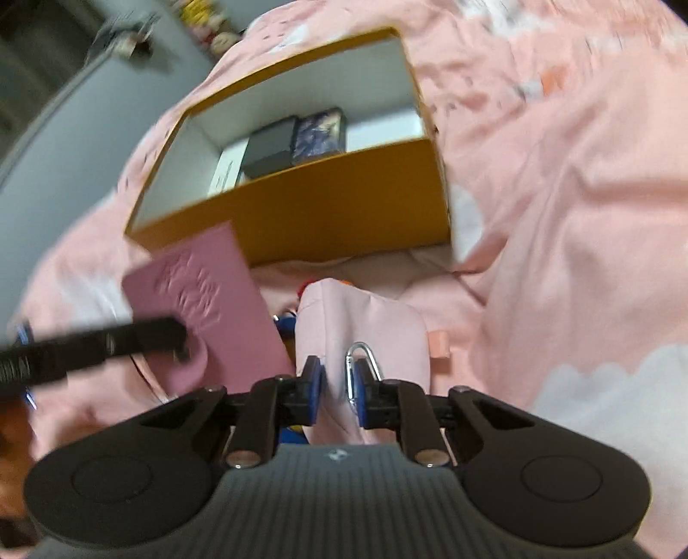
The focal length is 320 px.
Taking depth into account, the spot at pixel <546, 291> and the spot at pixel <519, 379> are 5.0 centimeters apart.
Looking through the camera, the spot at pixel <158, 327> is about 14.5 centimeters away.
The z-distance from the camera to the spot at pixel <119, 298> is 31.9 centimeters.
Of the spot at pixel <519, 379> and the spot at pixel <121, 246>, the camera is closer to the spot at pixel <519, 379>.
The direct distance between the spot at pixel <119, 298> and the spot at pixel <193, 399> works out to 32.5 centimeters.
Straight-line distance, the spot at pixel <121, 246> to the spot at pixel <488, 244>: 41.7 centimeters.
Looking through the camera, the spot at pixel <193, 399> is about 8.0 centimeters away.
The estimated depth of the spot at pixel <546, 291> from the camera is 15.0 centimeters.
